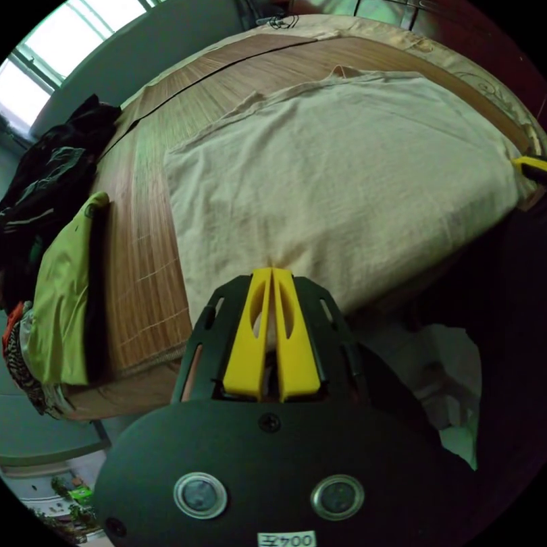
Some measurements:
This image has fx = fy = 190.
> depth check: point (174, 278) vs point (333, 171), which is farther
Answer in a sentence.
The more distant is point (174, 278).
> What is the distance between point (357, 282) and point (153, 248), measured point to point? Give it in millimeters. Tell me briefly.
roughly 335 mm
> Report the depth difference of point (407, 346) with respect to point (153, 248). Give it in millimeters. Tell me briefly.
447 mm farther.
> If you stretched a string from point (150, 266) straight to point (174, 278), how long would it be? Give it in millimeters. Tell me briefly.
About 70 mm.
